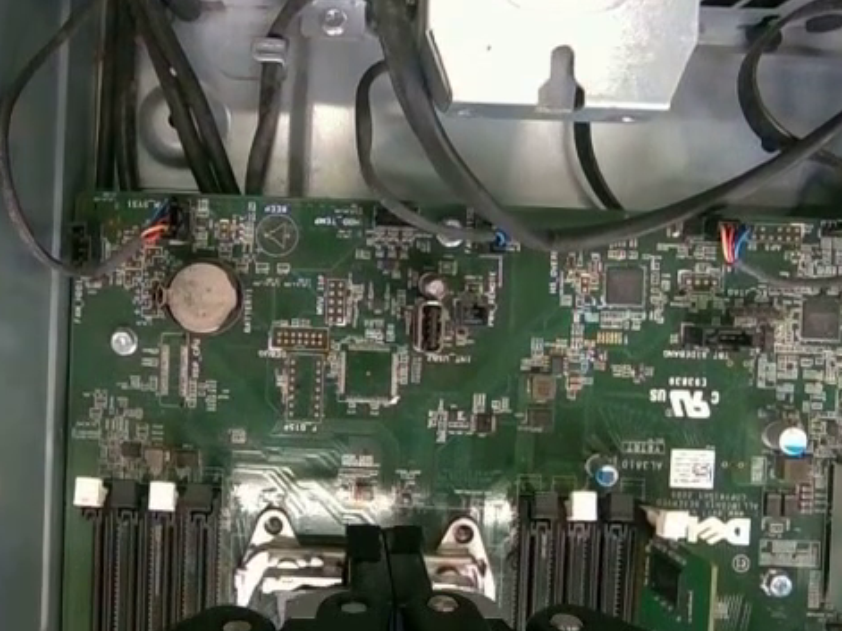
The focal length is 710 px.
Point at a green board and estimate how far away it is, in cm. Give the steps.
Pixel: (565, 360)
Edge pixels: (72, 350), (831, 471)
Apparent span = √((831 - 72)² + (471 - 350)²) = 769 px
Real span ≈ 22.6 cm
Distance from the camera = focal length × real span / apparent span = 710 × 22.6 / 769 = 20.9 cm
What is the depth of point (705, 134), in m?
0.22
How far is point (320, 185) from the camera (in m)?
0.22
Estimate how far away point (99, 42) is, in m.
0.22
